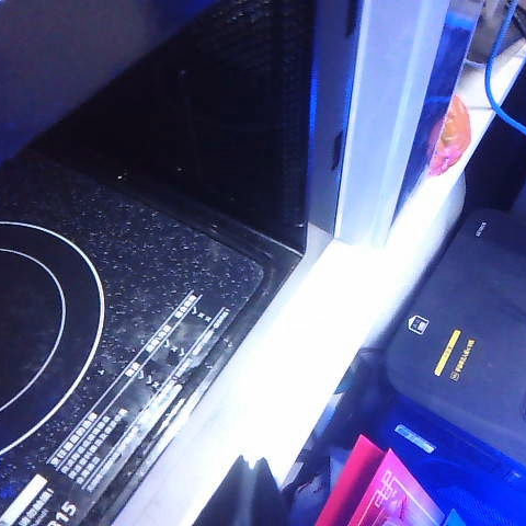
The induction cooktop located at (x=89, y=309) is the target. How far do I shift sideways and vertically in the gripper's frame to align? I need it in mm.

Left: 108 millimeters; down: 76 millimeters.

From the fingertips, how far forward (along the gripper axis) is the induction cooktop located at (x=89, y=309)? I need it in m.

~0.163 meters.

